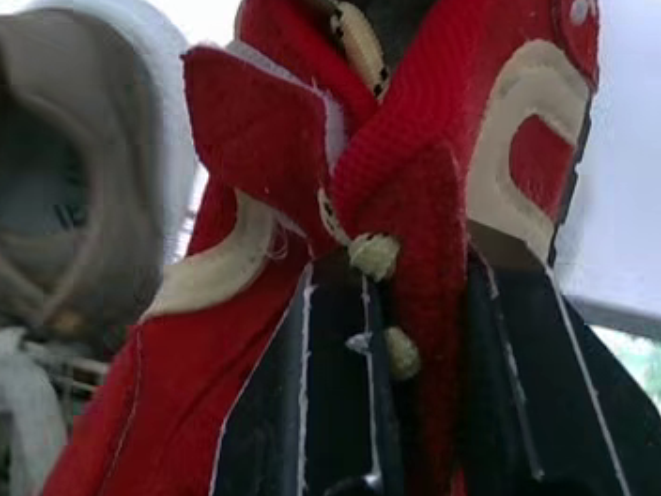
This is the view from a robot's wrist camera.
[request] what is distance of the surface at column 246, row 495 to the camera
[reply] 6.5 cm
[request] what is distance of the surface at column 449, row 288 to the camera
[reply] 7.9 cm
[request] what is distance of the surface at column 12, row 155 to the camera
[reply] 25.3 cm
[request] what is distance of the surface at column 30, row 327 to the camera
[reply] 25.7 cm
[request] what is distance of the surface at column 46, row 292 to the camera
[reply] 25.5 cm
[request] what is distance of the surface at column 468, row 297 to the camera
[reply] 7.6 cm
